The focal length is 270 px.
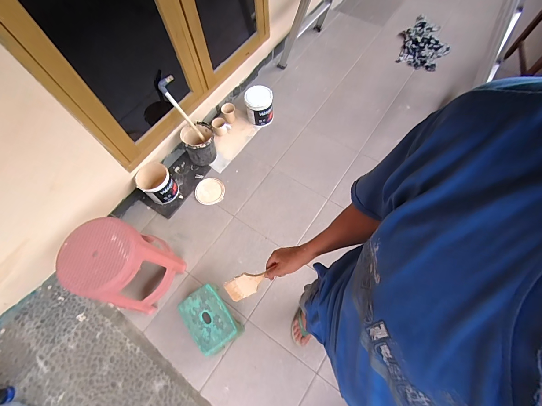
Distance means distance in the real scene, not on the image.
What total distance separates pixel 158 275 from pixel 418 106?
191.5 cm

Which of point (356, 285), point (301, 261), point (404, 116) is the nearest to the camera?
point (356, 285)

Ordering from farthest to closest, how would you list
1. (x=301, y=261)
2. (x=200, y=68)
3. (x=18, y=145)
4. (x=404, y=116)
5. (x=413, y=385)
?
(x=404, y=116) → (x=200, y=68) → (x=18, y=145) → (x=301, y=261) → (x=413, y=385)

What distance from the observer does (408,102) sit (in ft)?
5.973

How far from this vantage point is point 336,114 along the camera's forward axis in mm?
1853

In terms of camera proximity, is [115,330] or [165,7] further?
[115,330]

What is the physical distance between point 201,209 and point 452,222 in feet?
4.936

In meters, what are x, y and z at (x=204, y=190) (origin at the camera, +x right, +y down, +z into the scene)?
(-0.404, -0.073, 1.646)

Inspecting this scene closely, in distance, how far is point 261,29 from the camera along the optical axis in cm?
181.7

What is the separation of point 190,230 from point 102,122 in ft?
2.229

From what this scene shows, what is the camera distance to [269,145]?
5.756 feet

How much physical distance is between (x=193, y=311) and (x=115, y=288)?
0.368m

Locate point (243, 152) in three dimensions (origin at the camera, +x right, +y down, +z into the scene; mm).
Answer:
(-180, -324, 1746)

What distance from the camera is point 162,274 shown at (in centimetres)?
138.4

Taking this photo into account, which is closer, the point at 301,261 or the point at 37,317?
the point at 301,261

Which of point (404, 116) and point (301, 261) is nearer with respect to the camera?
point (301, 261)

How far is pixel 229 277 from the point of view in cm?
134.0

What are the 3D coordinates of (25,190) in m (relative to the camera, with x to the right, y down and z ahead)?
(-1.049, -0.055, 1.158)

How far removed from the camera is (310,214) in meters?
1.567

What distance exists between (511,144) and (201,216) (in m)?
1.526

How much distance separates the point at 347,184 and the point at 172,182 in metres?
1.009

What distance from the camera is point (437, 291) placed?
20.4 centimetres

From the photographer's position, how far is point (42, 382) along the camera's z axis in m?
1.180
